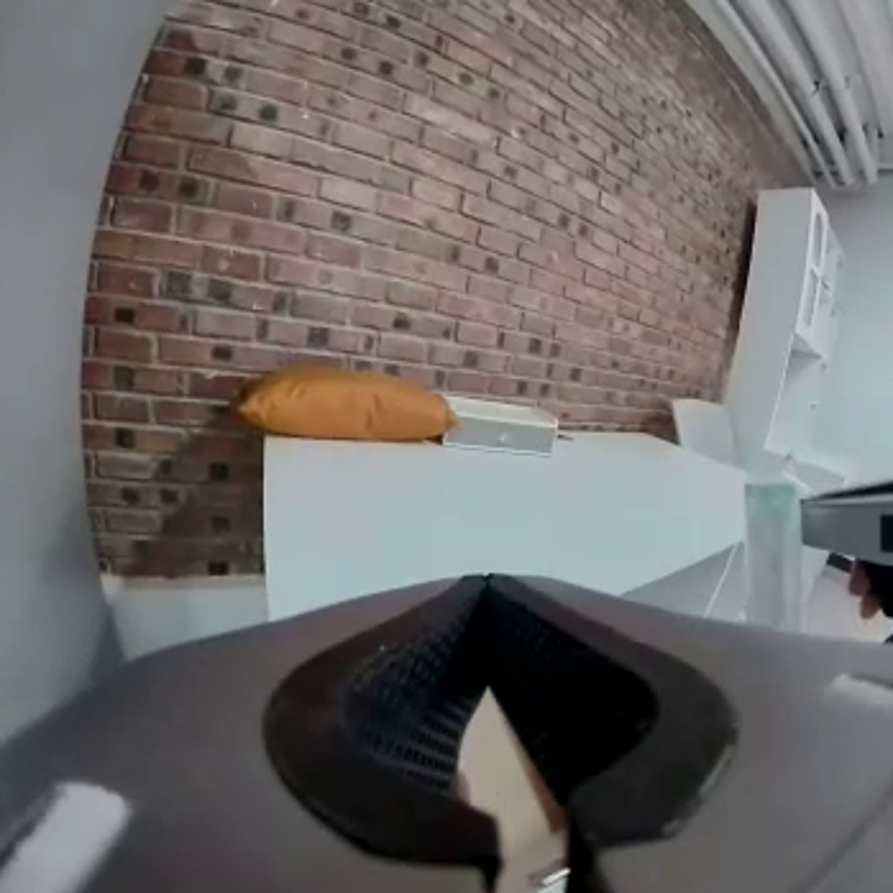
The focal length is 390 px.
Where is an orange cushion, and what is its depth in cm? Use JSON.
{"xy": [300, 403], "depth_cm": 59.1}
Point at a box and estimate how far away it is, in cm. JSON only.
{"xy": [487, 426], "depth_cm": 78.5}
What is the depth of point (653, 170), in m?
1.179
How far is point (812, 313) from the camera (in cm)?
154.9
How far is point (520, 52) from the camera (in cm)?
81.9
